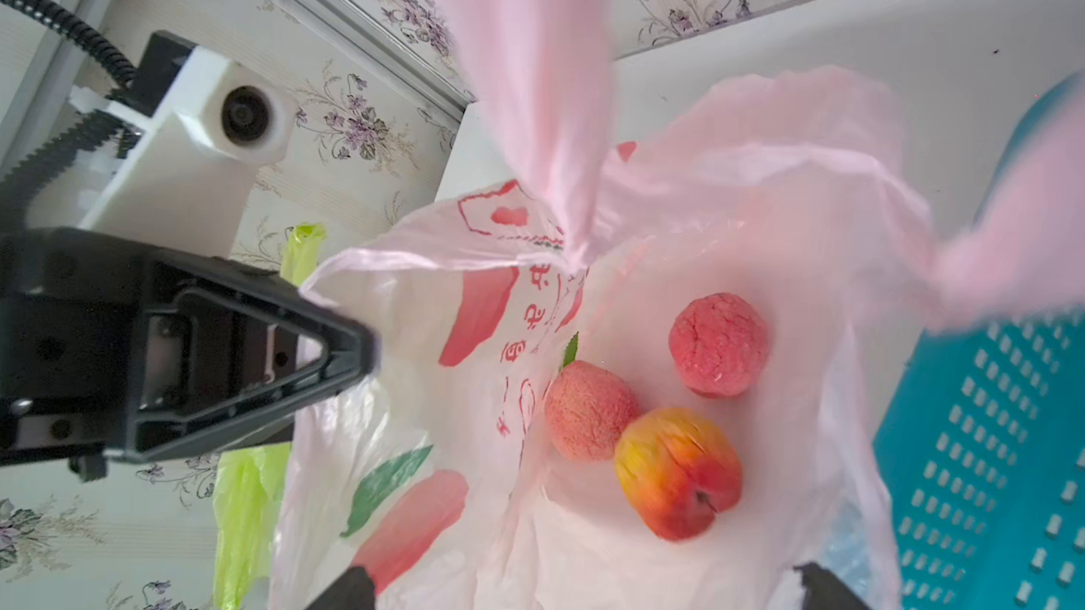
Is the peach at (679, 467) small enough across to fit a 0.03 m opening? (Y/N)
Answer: N
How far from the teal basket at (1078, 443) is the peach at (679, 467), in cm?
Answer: approximately 17.6 cm
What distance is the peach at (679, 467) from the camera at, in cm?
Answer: approximately 26.8 cm
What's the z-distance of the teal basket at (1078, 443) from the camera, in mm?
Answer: approximately 218 mm
